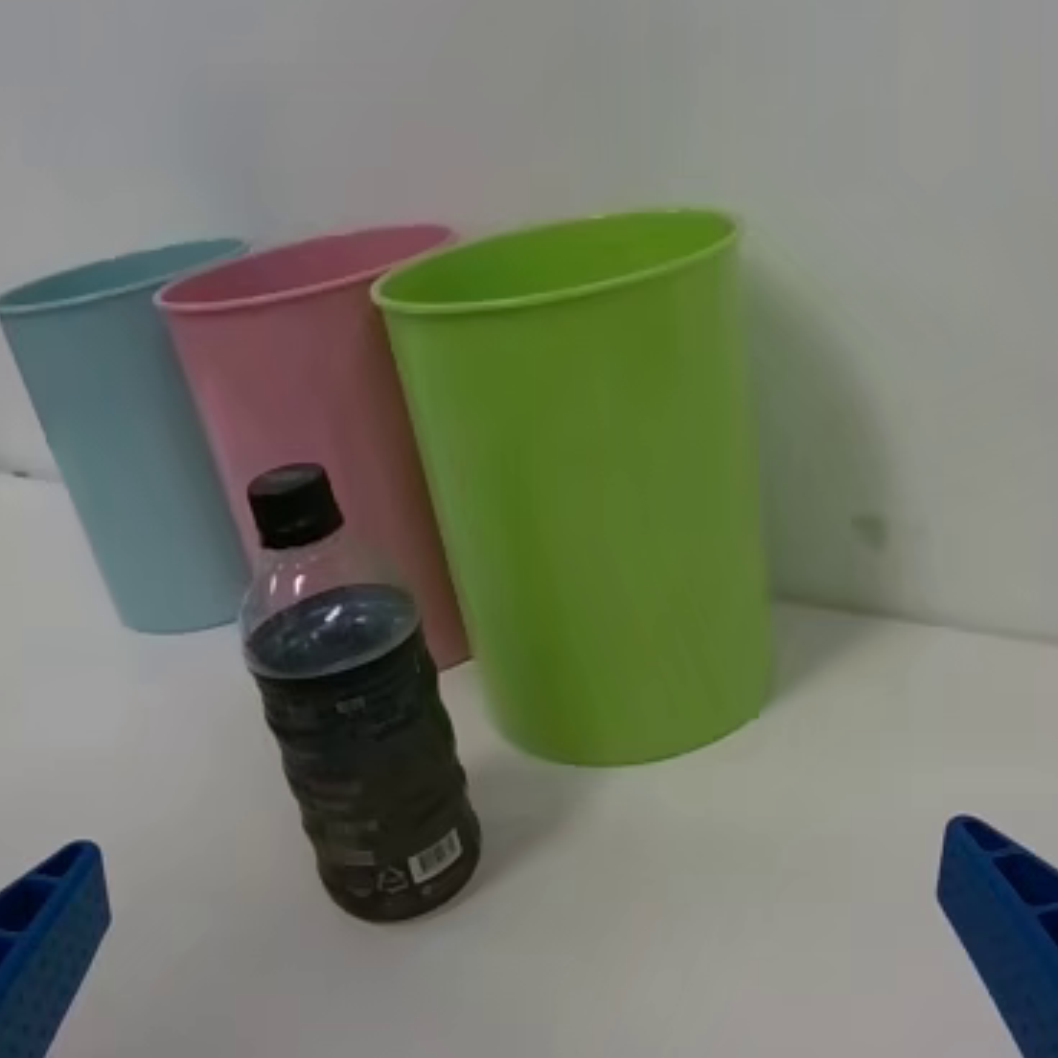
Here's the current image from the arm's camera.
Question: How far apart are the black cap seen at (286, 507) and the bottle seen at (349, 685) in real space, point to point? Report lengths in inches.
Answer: 2.7 inches

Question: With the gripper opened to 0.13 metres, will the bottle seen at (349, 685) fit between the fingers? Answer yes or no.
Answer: yes

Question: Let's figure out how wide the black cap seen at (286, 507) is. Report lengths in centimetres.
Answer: 2.9 centimetres

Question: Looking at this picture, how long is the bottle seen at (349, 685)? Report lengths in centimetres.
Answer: 18.5 centimetres

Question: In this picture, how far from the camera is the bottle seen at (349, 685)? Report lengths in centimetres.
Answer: 40.8 centimetres

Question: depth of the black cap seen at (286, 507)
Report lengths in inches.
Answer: 15.7 inches

